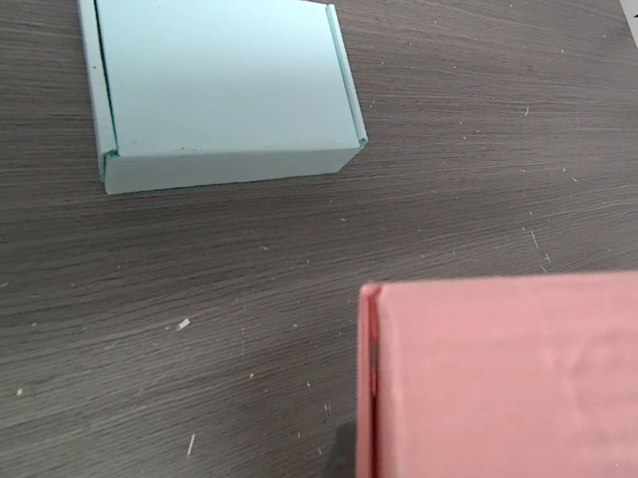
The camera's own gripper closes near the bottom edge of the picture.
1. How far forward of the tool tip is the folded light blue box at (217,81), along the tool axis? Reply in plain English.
Ignoring sideways offset, the folded light blue box at (217,81) is ahead of the fingertips along the gripper's pointing direction by 19.3 centimeters.
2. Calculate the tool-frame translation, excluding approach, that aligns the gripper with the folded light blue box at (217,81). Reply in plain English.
Aligning the claw with the folded light blue box at (217,81) in the tool frame takes 8.6 centimeters left and 3.0 centimeters up.
